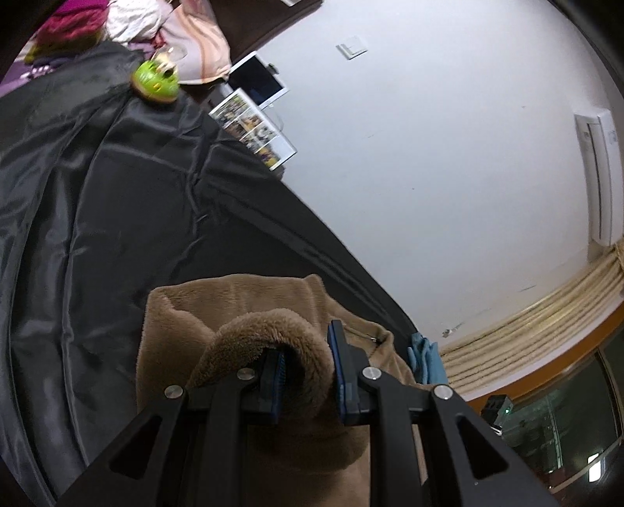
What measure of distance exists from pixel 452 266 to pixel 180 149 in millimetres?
1230

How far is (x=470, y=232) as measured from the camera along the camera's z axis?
0.95 metres

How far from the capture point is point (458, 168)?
0.81 m

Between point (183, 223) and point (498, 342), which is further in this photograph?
point (498, 342)

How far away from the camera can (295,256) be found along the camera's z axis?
0.998ft

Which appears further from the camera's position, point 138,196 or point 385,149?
point 385,149

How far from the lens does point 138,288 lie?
126mm

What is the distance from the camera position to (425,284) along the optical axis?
1.15m

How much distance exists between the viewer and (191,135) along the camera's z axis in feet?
0.73

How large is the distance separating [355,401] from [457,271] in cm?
125.8

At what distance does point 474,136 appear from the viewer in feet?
2.34

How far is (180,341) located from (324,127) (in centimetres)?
95.8

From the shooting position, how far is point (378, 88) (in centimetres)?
70.9

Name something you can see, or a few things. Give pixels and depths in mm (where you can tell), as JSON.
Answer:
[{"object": "black sheet", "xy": [117, 218], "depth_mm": 127}, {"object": "brown fleece", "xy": [242, 312]}]

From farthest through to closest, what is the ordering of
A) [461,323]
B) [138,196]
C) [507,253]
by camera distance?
[461,323], [507,253], [138,196]

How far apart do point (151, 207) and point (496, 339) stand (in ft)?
5.41

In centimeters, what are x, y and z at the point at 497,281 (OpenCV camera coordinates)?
(107.4, 8.2, 103.7)

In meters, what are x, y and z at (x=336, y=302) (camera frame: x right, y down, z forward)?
(0.040, 0.049, 0.320)
